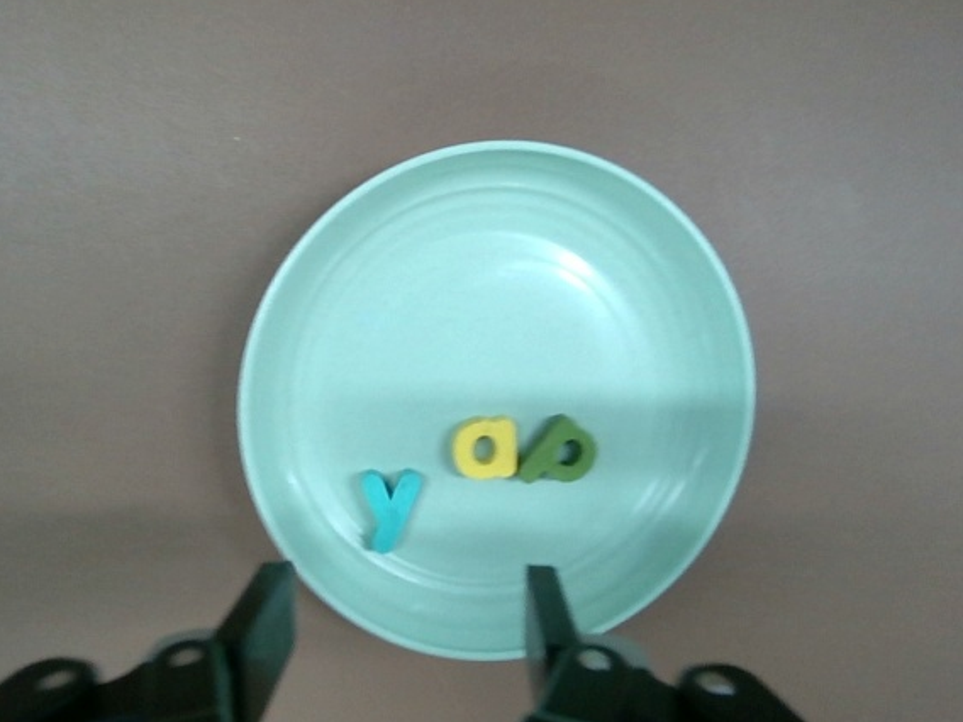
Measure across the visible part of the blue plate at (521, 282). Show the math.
Real size ~ 19.8 cm
Opposite edges: (247, 473), (745, 321)
Apparent size = sqrt((745 - 247)**2 + (473 - 321)**2) = 521 px
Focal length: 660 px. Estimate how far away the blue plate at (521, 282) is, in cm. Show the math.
Distance = focal length * real size / apparent size = 660 * 19.8 / 521 = 25.1 cm
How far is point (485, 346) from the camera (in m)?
0.26
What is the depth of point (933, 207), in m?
0.29
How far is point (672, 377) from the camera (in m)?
0.27
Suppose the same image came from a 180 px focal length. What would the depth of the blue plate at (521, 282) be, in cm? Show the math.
Distance = focal length * real size / apparent size = 180 * 19.8 / 521 = 6.8 cm
